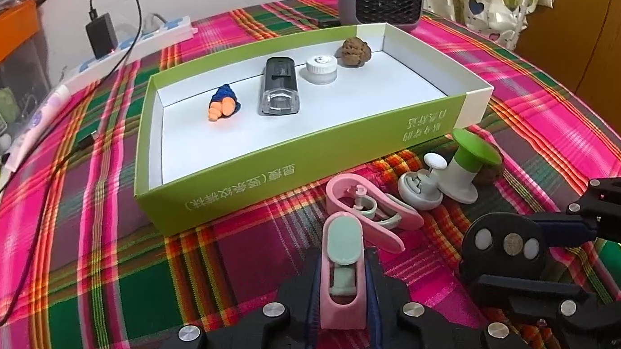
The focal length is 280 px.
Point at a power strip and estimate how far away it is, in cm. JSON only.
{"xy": [140, 43], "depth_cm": 28.9}
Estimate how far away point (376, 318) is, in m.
0.079
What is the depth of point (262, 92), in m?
0.217
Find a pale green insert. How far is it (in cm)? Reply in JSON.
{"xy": [341, 286], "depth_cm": 10.5}
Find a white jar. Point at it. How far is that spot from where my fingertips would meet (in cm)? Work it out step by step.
Where the fingertips would meet: pixel (341, 257), depth ≈ 13.1 cm
White jar: pixel (319, 69), depth ≈ 21.6 cm
Forward = object depth − fingertip depth = 21.6 − 13.1 = 8.5 cm
Right of the fingertips ≈ -1.8 cm
Down from the fingertips ≈ -13.1 cm
Straight-line distance = √(forward² + right² + down²) = √(8.5² + (-1.8)² + (-13.1)²) = 15.7 cm
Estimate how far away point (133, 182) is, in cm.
15.3
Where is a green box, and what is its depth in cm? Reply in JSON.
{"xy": [297, 168], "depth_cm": 14.1}
